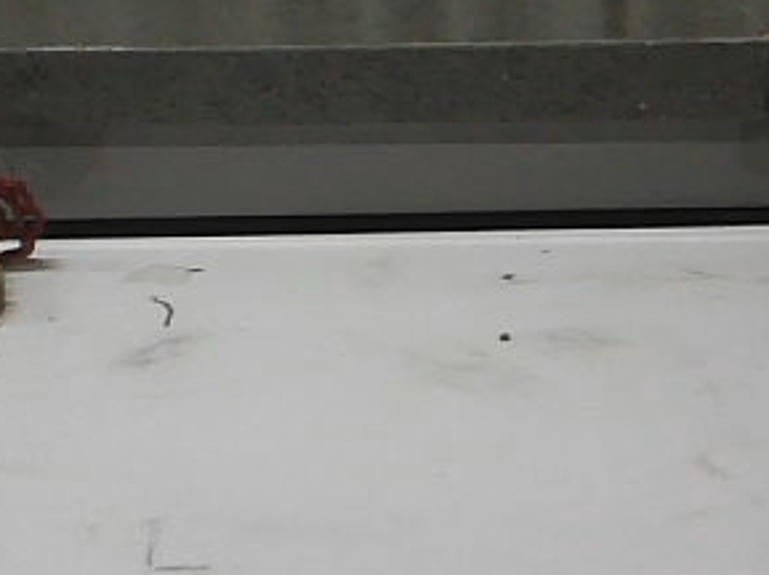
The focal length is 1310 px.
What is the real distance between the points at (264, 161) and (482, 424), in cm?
23.1
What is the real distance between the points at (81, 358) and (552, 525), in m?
0.224
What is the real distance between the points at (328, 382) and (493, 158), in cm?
19.0
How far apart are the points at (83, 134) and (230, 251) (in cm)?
9.0
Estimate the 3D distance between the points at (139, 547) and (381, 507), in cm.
7.9
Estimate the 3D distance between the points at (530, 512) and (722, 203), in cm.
28.8
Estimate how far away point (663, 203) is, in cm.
66.2
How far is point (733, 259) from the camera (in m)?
0.624
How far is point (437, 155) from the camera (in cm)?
65.9
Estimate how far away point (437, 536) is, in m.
0.419
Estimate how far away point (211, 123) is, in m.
0.630
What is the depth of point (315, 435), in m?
0.483
